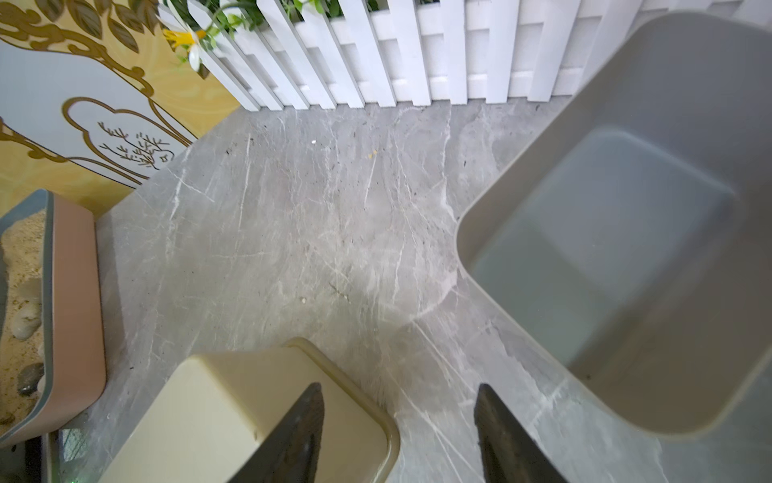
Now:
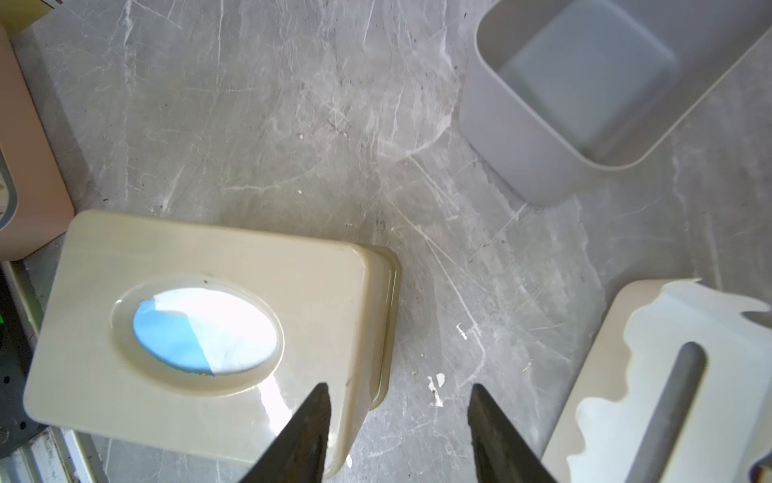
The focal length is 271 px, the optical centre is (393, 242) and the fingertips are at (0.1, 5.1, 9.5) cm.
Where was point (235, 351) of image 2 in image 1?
out of view
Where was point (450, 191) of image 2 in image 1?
[461, 367]
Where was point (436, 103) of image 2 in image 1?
[439, 259]
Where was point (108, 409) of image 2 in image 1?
out of view
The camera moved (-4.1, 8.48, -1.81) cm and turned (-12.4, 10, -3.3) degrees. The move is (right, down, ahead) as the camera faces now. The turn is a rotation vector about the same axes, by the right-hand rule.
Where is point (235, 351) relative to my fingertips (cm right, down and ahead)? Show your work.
Match in image 1: out of view, so can't triangulate
Estimated depth ≈ 14.8 cm
Right of the camera ≈ -8.7 cm
Down from the camera ≈ 5.6 cm
Offset = (right, down, depth) - fingertips = (-8.7, 5.6, 14.8) - (0.1, 5.1, 9.5) = (-8.8, 0.5, 5.3) cm
Between the fingers? no
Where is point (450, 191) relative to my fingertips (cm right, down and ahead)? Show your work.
Match in image 1: (461, 367)
Lens distortion: small, but non-square pixels can throw off triangulation
Estimated depth ≈ 24.2 cm
Right of the camera ≈ 5.0 cm
Down from the camera ≈ -4.2 cm
Offset = (right, down, depth) - fingertips = (5.0, -4.2, 24.2) - (0.1, 5.1, 9.5) = (4.9, -9.3, 14.7) cm
Between the fingers? no
